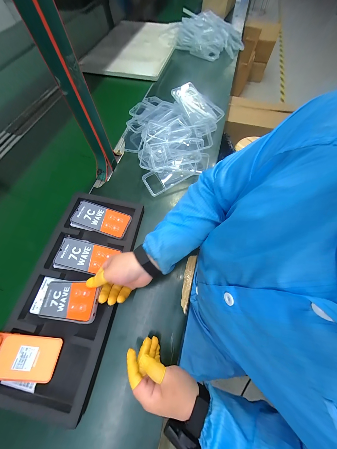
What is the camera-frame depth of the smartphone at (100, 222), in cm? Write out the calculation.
Edges: (74, 212), (127, 227)
Actual size parallel to the image plane ~ 16.4 cm
Size in the image = sqrt((127 - 74)**2 + (227 - 212)**2) = 55 px
Focal length ~ 160 px
Distance from the camera = focal length * actual size / size in the image = 160 * 16.4 / 55 = 47.7 cm
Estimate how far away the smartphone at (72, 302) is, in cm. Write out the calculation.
Edges: (43, 298), (97, 306)
Actual size parallel to the image plane ~ 12.0 cm
Size in the image = sqrt((97 - 43)**2 + (306 - 298)**2) = 55 px
Distance from the camera = focal length * actual size / size in the image = 160 * 12.0 / 55 = 34.9 cm
